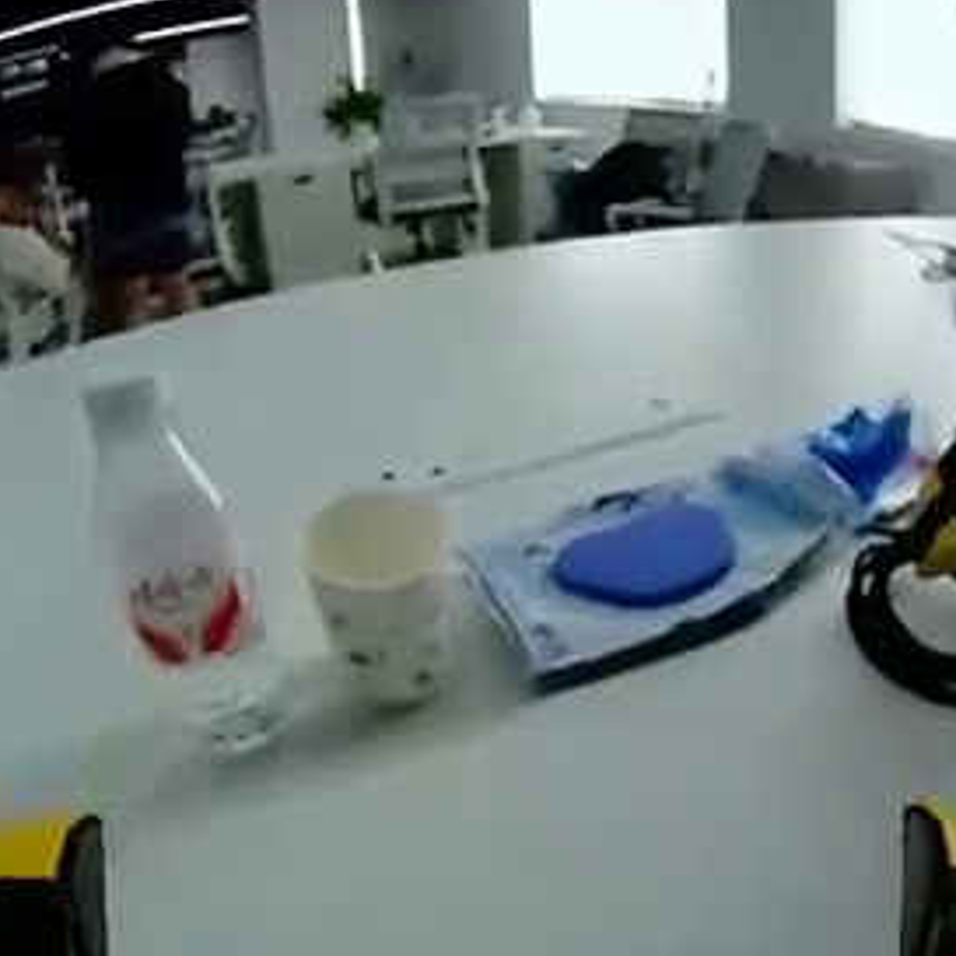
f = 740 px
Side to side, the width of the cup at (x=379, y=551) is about 5.4 cm.
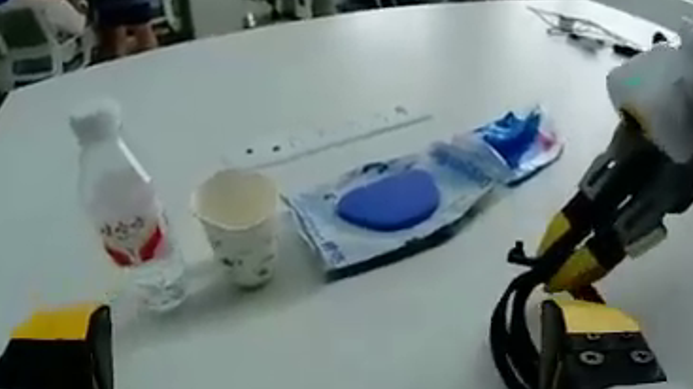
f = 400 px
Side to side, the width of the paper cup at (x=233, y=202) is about 5.2 cm.
